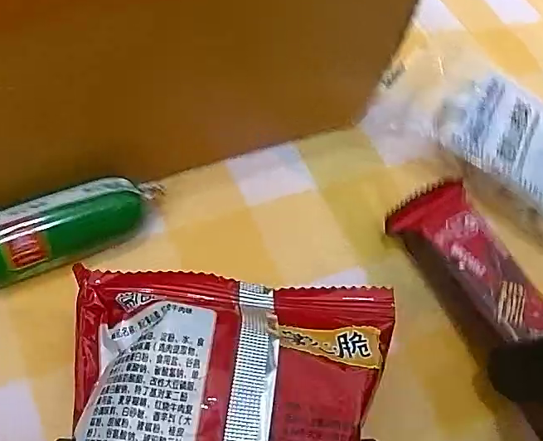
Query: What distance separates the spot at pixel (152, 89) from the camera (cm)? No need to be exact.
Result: 17 cm
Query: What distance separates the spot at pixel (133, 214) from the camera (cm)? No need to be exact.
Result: 18 cm
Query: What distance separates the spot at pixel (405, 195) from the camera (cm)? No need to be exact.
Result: 22 cm
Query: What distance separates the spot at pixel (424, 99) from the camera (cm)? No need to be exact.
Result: 25 cm
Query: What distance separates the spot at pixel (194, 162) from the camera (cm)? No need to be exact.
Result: 21 cm
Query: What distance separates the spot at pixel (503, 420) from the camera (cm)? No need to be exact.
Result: 18 cm
